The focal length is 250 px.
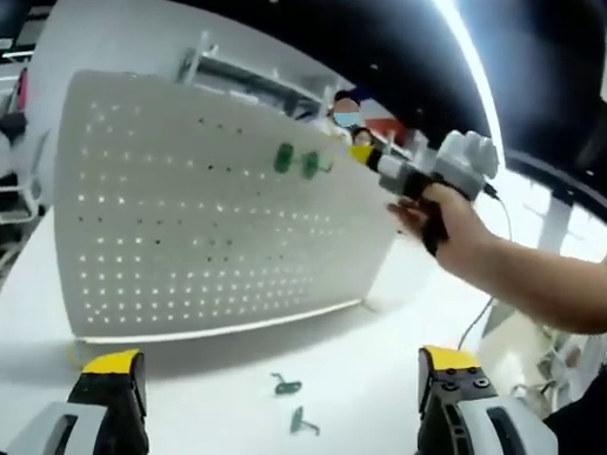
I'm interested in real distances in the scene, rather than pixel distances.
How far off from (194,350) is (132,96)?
37.2cm

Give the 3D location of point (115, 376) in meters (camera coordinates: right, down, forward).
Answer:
(-0.069, 0.056, 0.061)

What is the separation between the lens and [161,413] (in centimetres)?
21.2

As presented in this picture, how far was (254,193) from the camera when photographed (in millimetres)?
341

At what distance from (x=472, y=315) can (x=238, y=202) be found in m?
1.013

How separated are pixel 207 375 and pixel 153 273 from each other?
0.565ft

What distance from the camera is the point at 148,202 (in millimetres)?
252

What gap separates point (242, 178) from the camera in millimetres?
321

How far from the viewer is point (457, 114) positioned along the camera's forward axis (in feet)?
11.278

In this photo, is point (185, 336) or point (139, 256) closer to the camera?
point (139, 256)

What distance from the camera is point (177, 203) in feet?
0.905

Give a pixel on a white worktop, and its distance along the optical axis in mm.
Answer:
(252, 443), 220 mm

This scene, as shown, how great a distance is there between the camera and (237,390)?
297 millimetres

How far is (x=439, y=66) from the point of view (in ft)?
7.891

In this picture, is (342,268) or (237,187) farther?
(342,268)

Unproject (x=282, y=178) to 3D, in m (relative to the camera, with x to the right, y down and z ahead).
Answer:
(-0.029, -0.072, 0.360)

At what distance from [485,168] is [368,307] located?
1.789 ft

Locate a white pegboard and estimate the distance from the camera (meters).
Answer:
(211, 206), 0.307 meters

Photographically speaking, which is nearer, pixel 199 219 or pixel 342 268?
pixel 199 219
